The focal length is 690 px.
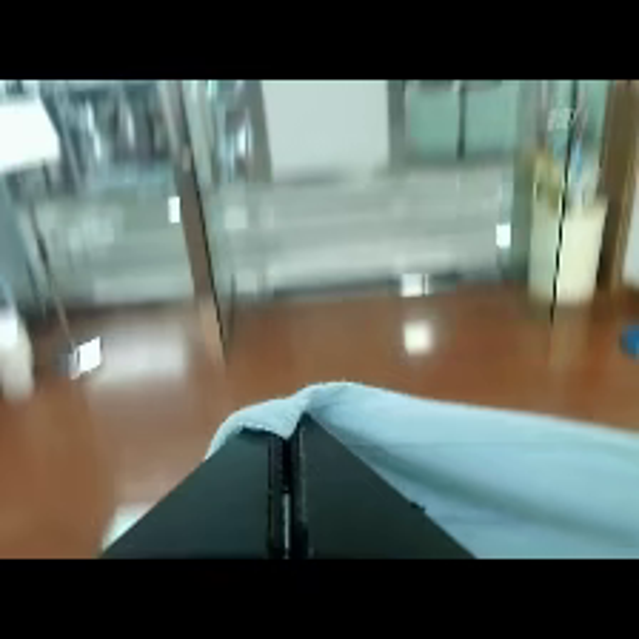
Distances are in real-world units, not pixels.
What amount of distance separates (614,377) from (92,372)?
36.93 inches

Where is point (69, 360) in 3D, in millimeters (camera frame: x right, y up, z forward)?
(-454, -60, 1367)

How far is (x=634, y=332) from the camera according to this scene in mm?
1255

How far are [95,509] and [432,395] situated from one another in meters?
0.56

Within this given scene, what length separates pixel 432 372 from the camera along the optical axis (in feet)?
3.95

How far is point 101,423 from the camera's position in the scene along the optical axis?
45.94 inches

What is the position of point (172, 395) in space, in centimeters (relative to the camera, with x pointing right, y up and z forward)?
(-22.3, -11.5, 122.1)

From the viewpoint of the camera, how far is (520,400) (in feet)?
3.63

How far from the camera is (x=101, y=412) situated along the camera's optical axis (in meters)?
1.20

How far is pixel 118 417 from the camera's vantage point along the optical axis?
1178 mm

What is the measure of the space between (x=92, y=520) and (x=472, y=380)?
647mm

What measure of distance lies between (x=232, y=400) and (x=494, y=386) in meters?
0.45

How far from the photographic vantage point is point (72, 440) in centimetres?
113.2

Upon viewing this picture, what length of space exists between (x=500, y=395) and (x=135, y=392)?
0.64 meters

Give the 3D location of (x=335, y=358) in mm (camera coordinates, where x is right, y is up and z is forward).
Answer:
(70, -51, 1282)

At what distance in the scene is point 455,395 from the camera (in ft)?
3.73

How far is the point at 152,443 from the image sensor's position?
1.10 meters

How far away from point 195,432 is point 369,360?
0.35 m
